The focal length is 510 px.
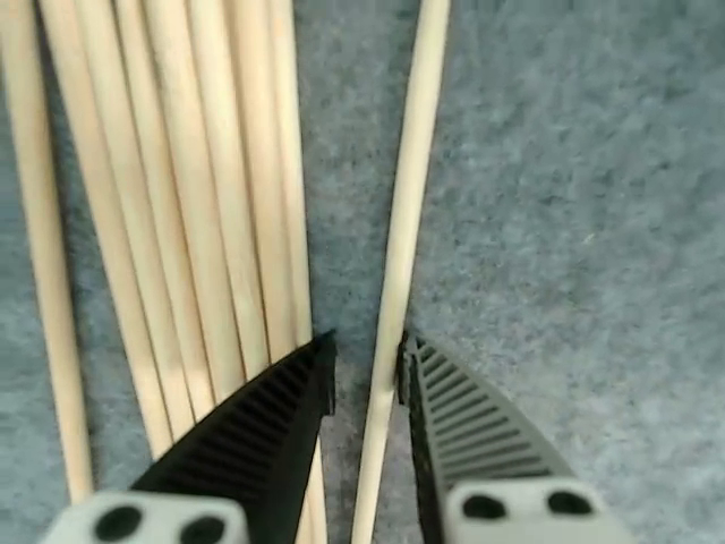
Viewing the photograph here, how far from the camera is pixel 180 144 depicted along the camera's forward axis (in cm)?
9.3

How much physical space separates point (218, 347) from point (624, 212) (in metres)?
0.091

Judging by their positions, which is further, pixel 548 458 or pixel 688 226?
pixel 688 226

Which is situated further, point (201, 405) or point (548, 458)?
point (201, 405)

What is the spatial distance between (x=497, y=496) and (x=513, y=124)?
6.4cm

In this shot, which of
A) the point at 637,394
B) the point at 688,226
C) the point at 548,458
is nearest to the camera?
the point at 548,458

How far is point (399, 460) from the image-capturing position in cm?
13.7

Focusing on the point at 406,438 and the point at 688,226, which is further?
the point at 406,438

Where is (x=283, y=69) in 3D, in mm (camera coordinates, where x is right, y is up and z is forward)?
(-13, 34, 87)

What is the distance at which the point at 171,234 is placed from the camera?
103 millimetres

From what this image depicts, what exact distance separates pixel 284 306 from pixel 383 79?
50 mm

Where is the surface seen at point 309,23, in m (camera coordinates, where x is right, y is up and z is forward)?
(-0.009, 0.042, 0.086)

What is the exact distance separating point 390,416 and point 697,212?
8.2 centimetres

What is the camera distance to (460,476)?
0.268 ft

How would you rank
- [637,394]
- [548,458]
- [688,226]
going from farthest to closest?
1. [637,394]
2. [688,226]
3. [548,458]

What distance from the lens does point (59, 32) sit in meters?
0.085

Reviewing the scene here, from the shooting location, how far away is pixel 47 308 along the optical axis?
0.110 m

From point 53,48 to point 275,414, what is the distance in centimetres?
7.5

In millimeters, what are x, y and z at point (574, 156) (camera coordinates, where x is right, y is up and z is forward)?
(41, 22, 98)

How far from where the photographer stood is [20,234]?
0.339 feet

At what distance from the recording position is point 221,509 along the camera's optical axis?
0.074m

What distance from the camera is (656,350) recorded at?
0.398 ft

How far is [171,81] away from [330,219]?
0.038 metres
